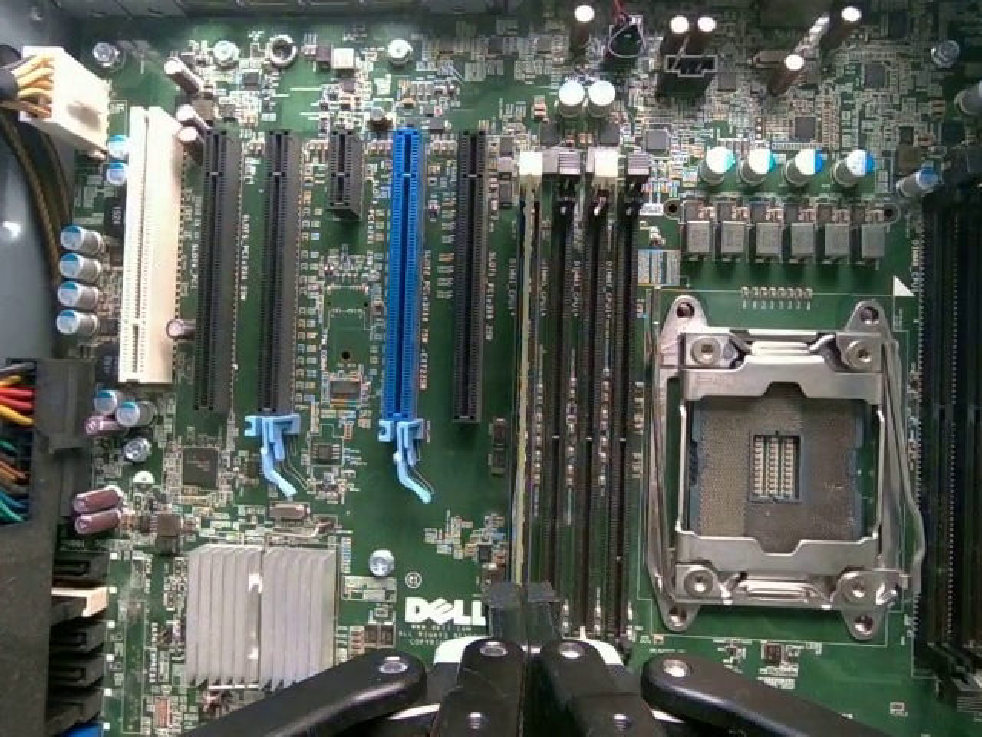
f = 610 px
> Tell me the distance between the camera and the silver heatsink @ x=261, y=602. Report lengths in cm. Number only.
18.6
> How wide is the silver heatsink @ x=261, y=602 from the gripper's point of view, in cm? Number only.
4.5
